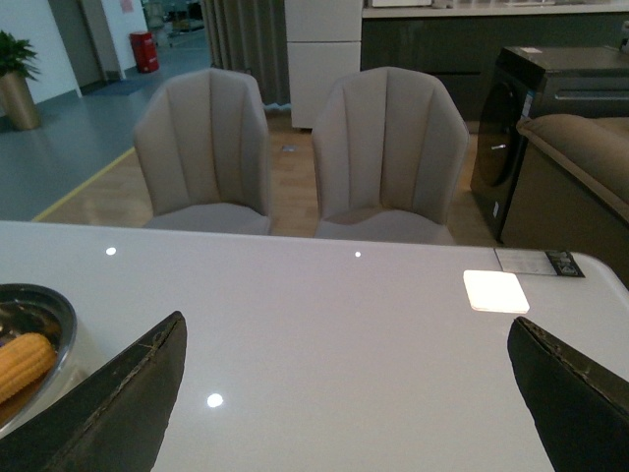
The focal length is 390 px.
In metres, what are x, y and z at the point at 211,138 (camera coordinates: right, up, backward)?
(-0.334, 0.332, -1.267)

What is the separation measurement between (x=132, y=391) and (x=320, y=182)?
1157 millimetres

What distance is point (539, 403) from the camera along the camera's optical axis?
3.47 inches

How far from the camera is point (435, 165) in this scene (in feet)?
3.773

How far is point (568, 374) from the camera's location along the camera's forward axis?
0.079 meters

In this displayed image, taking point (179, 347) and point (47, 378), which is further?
point (47, 378)

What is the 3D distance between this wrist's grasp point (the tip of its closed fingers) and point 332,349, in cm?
46.4

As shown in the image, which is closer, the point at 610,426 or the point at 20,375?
the point at 610,426

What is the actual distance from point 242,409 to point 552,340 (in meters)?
0.440

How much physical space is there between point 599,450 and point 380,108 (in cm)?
114.9

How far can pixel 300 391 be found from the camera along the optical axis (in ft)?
1.596

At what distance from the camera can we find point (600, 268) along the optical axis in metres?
0.691

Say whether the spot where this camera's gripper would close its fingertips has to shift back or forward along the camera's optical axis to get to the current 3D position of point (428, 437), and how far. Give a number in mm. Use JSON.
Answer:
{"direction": "forward", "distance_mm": 335}

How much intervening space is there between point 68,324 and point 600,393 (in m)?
0.443

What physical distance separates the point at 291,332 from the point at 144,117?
94.9 cm

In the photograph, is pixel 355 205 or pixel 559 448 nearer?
pixel 559 448

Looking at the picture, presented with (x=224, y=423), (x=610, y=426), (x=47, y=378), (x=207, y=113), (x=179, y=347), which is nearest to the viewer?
(x=610, y=426)

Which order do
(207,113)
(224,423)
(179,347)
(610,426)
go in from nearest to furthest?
(610,426) → (179,347) → (224,423) → (207,113)

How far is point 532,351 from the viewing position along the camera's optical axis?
0.090m

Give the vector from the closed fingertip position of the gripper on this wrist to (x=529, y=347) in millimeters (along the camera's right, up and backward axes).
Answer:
(43, -3, 8)

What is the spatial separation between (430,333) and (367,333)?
9.3 cm

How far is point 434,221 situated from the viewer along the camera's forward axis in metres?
1.244

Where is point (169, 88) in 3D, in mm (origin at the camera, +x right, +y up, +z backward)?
(-446, 469, -1195)

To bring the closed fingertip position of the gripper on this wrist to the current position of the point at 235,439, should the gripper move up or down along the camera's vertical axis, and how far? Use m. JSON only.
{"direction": "down", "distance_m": 0.198}

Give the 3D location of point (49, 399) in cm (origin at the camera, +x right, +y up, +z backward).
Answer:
(-22.8, -13.7, -33.4)

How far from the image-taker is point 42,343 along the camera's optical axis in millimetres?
426

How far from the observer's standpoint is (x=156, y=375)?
0.083 meters
